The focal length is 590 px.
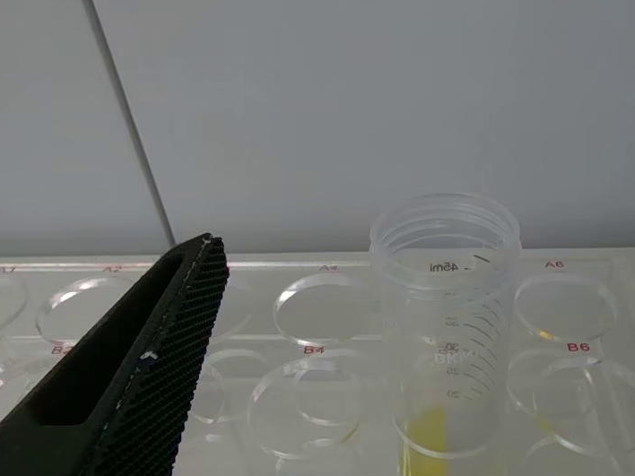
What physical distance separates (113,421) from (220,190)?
24.4 cm

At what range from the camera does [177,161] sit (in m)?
0.31

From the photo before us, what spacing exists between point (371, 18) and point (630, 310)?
0.538ft

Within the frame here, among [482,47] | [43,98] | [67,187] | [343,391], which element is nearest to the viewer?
[343,391]

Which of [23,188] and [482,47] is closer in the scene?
[482,47]

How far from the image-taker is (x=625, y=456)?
17.9 centimetres

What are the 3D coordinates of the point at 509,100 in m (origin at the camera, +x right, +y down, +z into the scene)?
(0.091, -0.065, 0.269)

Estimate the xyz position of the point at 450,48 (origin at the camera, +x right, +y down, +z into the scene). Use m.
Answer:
(0.060, -0.084, 0.259)

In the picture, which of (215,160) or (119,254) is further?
(119,254)

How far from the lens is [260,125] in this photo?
0.962 ft

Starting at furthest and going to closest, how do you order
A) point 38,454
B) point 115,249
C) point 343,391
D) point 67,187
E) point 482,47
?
point 115,249, point 67,187, point 482,47, point 343,391, point 38,454

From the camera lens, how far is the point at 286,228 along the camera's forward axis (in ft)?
1.07

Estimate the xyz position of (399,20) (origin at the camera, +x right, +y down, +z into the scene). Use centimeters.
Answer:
(3.6, -9.4, 25.5)

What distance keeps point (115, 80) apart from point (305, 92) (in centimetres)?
8.8

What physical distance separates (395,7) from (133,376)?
0.693 feet

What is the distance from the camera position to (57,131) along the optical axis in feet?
1.01

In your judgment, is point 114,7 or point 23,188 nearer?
point 114,7

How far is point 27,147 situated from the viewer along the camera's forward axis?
0.32 m

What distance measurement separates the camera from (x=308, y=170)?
305 mm

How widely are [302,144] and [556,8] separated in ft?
0.43

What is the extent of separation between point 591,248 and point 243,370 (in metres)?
0.19

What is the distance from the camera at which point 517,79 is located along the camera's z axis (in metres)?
0.26

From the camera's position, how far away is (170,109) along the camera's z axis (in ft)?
0.96
